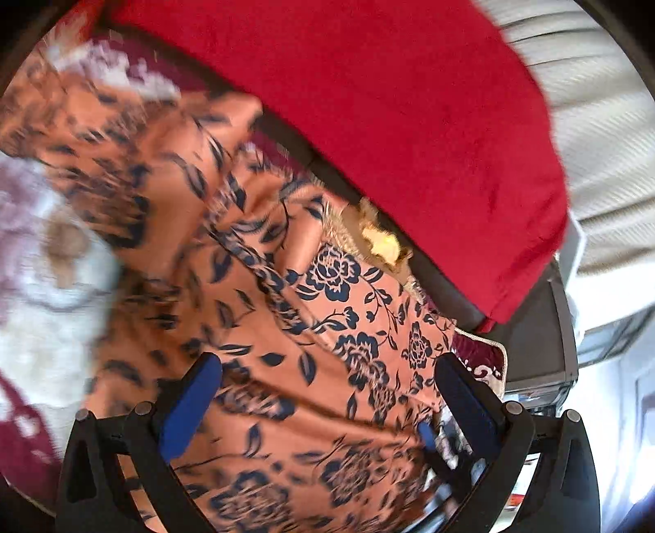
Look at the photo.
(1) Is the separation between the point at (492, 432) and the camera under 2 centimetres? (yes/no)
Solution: No
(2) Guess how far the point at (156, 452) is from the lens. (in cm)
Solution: About 4.4 centimetres
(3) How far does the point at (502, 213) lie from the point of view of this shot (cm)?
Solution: About 35.4 centimetres
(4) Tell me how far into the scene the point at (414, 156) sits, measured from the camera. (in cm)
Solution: About 31.0 centimetres
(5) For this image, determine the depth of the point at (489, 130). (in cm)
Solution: About 27.2 centimetres
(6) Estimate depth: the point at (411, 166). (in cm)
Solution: About 31.8 centimetres
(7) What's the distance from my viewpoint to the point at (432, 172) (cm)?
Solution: About 32.2 centimetres
